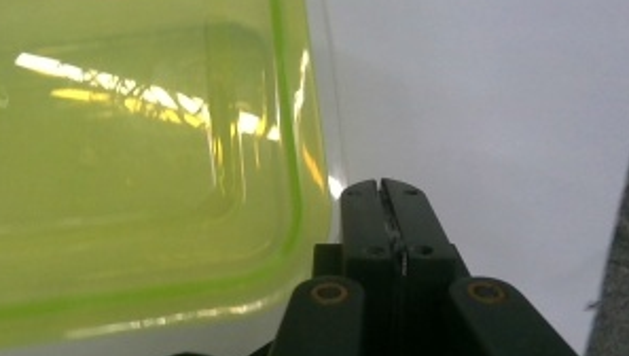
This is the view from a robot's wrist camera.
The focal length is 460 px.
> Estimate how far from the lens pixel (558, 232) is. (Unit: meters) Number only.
0.151
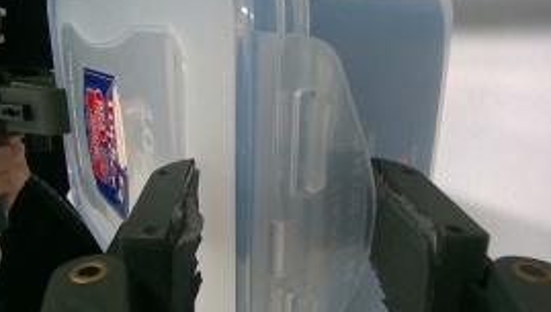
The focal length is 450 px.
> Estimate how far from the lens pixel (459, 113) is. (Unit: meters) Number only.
0.224
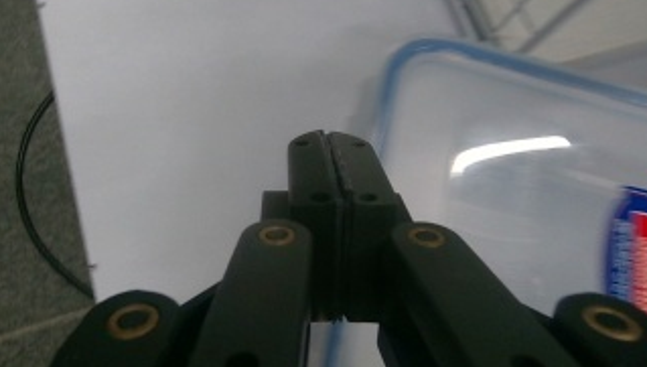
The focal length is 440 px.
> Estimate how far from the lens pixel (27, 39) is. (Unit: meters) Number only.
0.876
